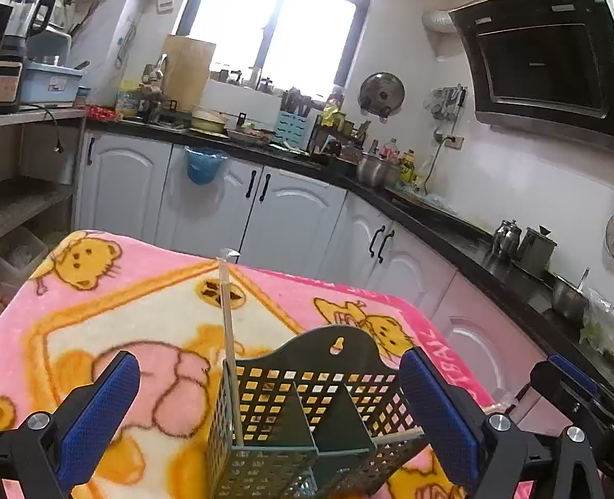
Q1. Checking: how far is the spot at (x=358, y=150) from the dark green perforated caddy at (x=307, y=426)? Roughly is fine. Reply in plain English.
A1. Straight-line distance, the spot at (x=358, y=150) to the dark green perforated caddy at (x=307, y=426): 170 cm.

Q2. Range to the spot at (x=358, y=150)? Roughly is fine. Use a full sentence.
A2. The distance between the camera and the spot at (x=358, y=150) comes out to 173 cm.

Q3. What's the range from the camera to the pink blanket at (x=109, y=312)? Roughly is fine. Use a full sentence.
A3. The range from the camera to the pink blanket at (x=109, y=312) is 37 cm.

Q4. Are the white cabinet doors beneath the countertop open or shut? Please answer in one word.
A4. Shut

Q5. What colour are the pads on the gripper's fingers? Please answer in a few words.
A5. Dark blue

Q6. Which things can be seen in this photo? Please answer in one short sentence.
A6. The photo shows a perforated caddy holding a thin stick, a patterned blanket, kitchen cabinets, a countertop with pots and utensils, a range hood and a window.

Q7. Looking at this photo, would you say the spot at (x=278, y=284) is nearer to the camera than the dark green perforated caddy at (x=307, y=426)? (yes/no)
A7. no

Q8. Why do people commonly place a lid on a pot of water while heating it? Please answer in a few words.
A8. To make it boil faster

